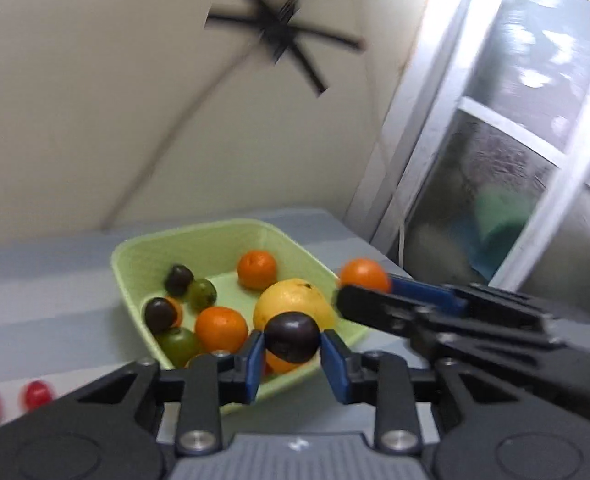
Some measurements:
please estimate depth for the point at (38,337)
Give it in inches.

8.2 in

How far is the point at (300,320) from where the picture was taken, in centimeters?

14.4 cm

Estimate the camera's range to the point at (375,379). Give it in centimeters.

9.7 cm

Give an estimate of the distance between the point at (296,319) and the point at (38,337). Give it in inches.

8.7 in

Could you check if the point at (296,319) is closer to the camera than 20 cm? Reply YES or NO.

YES

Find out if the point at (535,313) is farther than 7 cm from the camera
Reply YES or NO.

YES

